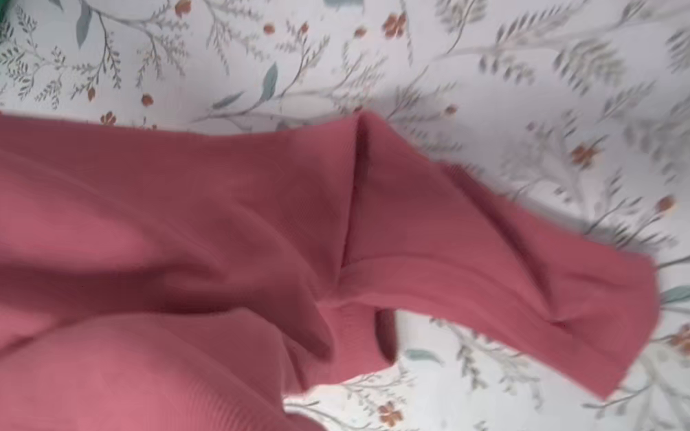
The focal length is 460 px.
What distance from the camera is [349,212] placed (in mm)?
276

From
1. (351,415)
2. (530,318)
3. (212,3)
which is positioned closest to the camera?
(530,318)

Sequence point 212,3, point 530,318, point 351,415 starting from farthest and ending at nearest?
point 212,3, point 351,415, point 530,318

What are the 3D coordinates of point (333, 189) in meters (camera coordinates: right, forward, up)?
(-0.008, 0.274, 0.013)

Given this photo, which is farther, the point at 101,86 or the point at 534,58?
the point at 101,86

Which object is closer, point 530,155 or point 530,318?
point 530,318

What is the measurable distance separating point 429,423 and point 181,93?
283 millimetres

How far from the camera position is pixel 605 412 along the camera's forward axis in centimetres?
25.3

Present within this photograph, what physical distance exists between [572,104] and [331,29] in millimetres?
163

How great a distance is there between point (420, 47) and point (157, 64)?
0.676 feet

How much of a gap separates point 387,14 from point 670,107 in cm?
17.7

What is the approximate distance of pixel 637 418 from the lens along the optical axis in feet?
0.819

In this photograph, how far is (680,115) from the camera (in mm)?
272

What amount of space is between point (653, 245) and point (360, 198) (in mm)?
162

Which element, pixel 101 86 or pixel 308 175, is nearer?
pixel 308 175

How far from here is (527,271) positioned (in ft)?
0.840

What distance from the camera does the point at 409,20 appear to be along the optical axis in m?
0.321

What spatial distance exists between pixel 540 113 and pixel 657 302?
117 millimetres

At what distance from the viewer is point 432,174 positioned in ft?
0.911

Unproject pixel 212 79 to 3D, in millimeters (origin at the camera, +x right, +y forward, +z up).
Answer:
(-102, 351, 96)

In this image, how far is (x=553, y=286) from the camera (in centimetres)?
25.6

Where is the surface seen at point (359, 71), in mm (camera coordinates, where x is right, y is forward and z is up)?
(8, 323, 91)

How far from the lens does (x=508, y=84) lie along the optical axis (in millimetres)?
298
